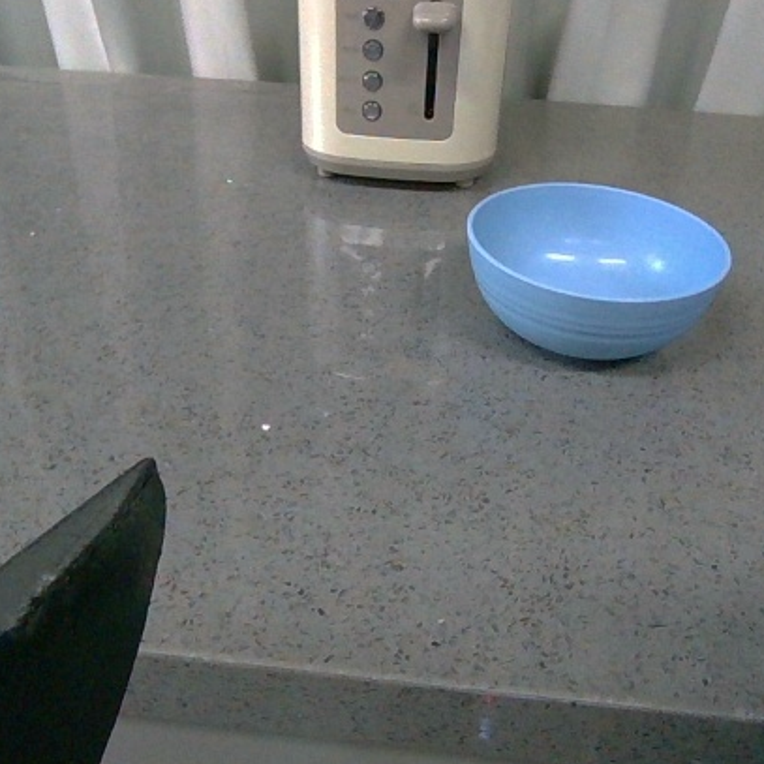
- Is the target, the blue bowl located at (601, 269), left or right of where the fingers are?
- right
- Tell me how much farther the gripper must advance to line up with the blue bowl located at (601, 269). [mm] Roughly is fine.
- 329 mm
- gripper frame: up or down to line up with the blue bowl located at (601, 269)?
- down
